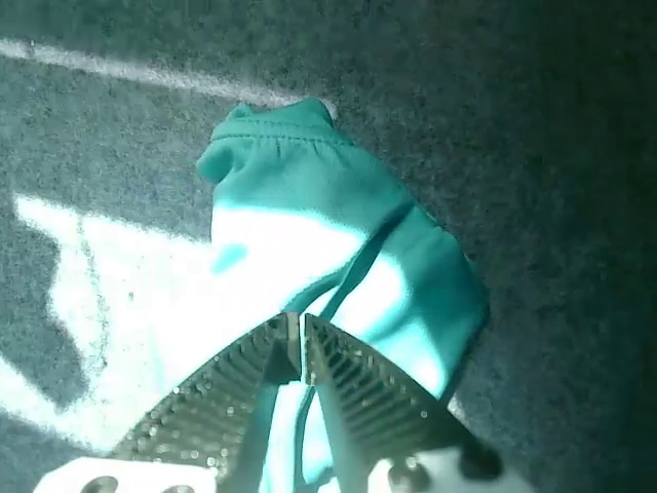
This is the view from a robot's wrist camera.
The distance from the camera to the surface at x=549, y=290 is twenty centimetres.
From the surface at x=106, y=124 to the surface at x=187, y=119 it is four centimetres.
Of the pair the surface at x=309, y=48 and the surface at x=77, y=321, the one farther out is the surface at x=77, y=321.
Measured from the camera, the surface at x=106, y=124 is twenty-three centimetres away.
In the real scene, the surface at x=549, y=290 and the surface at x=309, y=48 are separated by fifteen centimetres, point to point.
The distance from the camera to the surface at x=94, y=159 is twenty-four centimetres.
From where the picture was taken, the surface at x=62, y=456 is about twenty-five centimetres away.
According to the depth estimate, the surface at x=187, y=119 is twenty-two centimetres from the camera.
